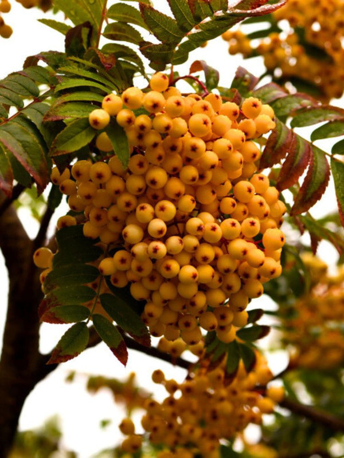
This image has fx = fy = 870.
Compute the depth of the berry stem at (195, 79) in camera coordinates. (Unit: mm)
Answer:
approximately 388 mm
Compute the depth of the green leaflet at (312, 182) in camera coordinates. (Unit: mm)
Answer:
approximately 394 mm
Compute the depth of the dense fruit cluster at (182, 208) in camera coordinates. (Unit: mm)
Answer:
approximately 354 mm
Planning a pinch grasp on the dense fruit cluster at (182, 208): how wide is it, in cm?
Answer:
approximately 10.2 cm
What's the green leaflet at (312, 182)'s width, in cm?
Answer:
approximately 1.0 cm
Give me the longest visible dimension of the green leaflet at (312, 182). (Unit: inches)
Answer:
approximately 1.2 in
